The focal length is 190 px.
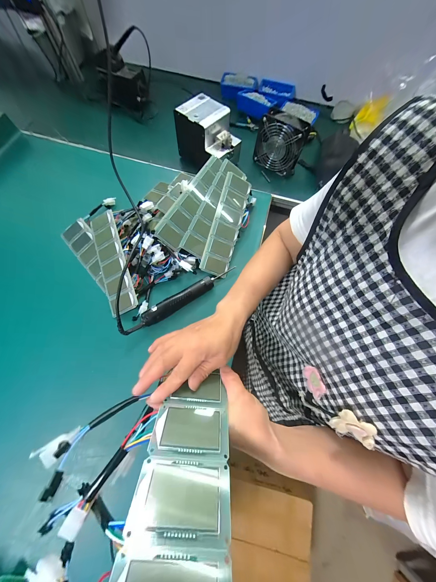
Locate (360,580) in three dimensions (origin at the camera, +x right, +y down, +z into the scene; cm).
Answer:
(78.2, 159.0, 106.5)

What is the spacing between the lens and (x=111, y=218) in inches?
21.07

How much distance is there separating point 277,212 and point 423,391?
0.692 meters

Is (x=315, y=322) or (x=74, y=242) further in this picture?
(x=74, y=242)

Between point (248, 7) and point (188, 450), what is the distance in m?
0.797

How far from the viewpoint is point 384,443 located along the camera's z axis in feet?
0.590

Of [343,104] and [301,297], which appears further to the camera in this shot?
[343,104]

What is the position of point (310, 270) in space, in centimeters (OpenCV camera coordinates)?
(11.6, -2.6, 24.4)

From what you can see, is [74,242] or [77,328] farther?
[77,328]

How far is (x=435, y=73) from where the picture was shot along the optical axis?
0.671 metres

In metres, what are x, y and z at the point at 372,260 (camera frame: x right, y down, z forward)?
(0.141, -0.027, 0.177)

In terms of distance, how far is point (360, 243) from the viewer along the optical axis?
188 millimetres

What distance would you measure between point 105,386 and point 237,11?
112.4cm

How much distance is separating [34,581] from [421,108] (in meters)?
0.521

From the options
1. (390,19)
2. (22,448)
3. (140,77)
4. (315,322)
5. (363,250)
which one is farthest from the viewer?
(390,19)

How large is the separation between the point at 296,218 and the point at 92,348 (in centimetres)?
84.9

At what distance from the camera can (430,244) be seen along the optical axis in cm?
15.0

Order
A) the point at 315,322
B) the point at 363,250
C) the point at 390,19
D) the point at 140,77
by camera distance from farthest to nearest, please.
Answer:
1. the point at 390,19
2. the point at 140,77
3. the point at 315,322
4. the point at 363,250

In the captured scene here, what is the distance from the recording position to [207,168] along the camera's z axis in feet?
1.747

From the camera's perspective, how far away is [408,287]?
0.154m

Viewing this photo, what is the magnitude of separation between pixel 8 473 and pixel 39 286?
0.502 meters

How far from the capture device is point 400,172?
0.169 metres

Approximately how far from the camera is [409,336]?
155mm
